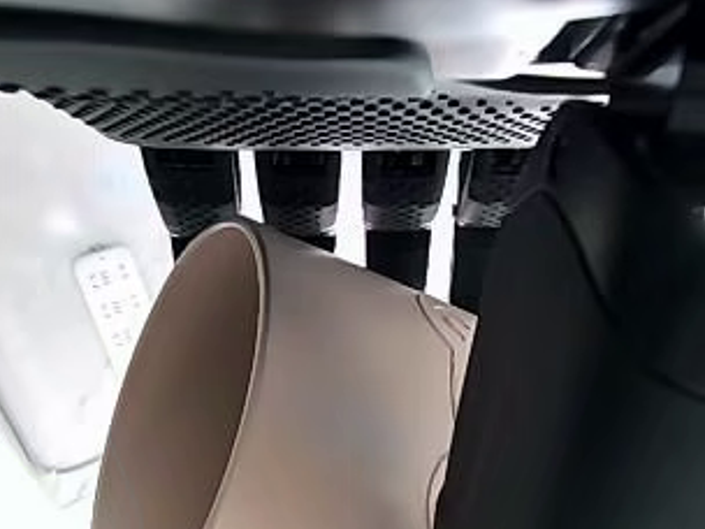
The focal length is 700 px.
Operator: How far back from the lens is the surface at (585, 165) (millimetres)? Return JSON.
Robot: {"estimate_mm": 55}
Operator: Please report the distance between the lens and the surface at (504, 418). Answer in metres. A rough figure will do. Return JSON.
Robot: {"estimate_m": 0.06}
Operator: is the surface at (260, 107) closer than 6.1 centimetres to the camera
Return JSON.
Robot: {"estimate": false}
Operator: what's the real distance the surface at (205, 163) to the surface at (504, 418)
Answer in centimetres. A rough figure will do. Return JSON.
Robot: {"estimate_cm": 9}
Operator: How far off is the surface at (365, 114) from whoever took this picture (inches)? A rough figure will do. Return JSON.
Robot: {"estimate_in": 3}
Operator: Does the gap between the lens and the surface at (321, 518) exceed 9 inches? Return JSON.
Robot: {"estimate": false}
